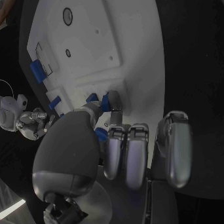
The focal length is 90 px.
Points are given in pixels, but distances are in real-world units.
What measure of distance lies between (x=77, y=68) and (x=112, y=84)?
0.067m

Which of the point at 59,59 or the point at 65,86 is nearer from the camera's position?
the point at 59,59

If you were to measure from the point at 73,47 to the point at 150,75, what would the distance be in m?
0.112

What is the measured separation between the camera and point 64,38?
11.0 cm

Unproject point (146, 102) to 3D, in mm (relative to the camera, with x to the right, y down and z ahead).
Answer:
(48, -11, 119)

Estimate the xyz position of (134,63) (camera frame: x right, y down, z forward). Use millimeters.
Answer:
(27, -46, 98)

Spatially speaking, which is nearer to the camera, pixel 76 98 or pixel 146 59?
pixel 146 59

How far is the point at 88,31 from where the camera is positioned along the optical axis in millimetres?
90

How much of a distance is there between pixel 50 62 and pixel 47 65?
1.2 cm

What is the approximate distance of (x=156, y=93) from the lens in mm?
105

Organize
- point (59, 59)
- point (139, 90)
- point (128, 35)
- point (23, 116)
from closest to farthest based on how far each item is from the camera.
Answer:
1. point (128, 35)
2. point (139, 90)
3. point (59, 59)
4. point (23, 116)

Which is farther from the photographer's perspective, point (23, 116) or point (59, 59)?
point (23, 116)

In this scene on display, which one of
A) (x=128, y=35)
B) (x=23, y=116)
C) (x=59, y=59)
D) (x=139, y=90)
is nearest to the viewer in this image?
(x=128, y=35)

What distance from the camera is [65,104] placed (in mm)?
229

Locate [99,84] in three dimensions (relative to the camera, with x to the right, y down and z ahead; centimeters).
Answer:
(-1.9, -3.4, 13.3)

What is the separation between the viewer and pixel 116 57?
0.096 metres

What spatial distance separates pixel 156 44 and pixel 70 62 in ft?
0.435

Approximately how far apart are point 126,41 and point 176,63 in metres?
0.056

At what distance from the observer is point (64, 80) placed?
0.621 feet

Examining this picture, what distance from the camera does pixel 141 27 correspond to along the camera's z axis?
7.3 cm

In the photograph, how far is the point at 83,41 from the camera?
0.101 m

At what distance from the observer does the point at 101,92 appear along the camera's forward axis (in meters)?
0.141

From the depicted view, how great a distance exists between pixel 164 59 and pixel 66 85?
20.4cm
